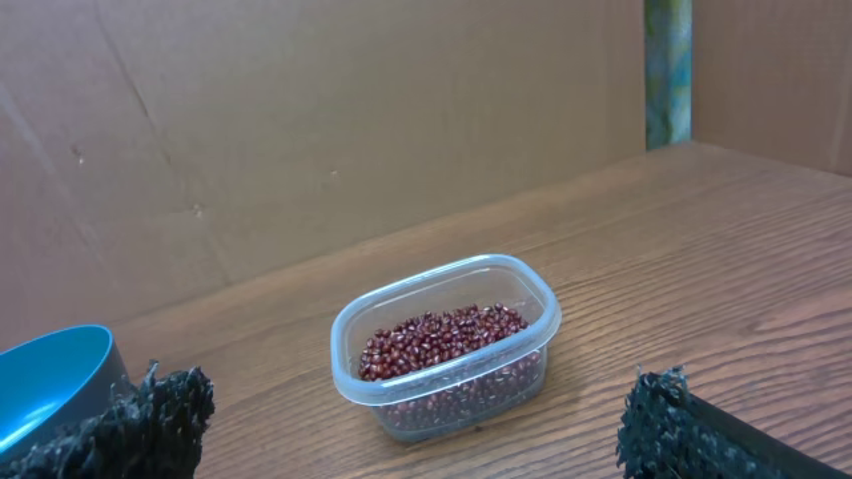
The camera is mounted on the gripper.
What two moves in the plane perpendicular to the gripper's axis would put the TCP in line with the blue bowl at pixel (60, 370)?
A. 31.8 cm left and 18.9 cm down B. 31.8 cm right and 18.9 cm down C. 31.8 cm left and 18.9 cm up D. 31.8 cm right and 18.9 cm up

A

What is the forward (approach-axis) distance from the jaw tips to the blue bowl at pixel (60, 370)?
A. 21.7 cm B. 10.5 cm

A

